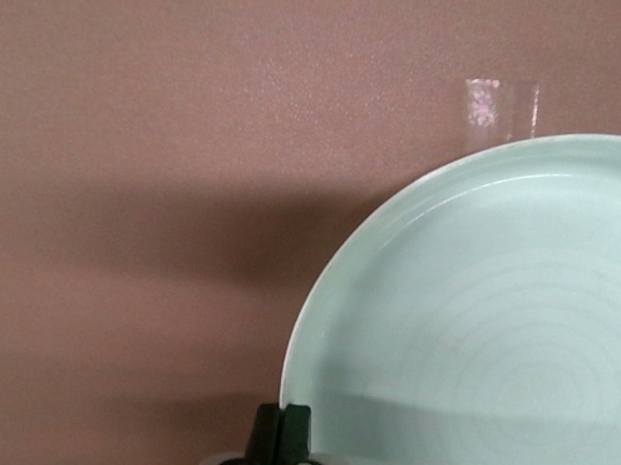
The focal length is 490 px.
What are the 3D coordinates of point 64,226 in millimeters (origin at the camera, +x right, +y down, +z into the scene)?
(-84, -2, 166)

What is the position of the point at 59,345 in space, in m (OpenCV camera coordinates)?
(-0.090, 0.040, 0.172)

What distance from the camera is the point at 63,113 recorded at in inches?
6.31

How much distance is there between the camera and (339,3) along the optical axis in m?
0.15

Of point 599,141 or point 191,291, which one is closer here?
point 599,141

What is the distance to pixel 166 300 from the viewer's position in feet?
0.55

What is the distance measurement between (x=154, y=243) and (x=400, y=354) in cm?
9.1

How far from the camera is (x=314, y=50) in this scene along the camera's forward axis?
0.15m

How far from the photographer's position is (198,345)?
6.70 inches

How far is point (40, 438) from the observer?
177mm

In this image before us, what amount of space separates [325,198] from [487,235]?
5.3cm

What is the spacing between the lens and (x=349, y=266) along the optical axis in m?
0.15

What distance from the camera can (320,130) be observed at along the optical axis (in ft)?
0.52

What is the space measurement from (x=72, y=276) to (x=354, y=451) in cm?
11.5

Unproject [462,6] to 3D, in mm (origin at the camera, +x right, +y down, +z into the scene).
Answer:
(47, -70, 152)

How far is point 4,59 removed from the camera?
0.519 ft

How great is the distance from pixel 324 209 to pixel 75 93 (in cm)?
8.9

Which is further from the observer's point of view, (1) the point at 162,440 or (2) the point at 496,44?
(1) the point at 162,440

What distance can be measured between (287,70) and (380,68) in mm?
29

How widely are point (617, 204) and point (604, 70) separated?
43mm

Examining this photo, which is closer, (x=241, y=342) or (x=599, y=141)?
(x=599, y=141)
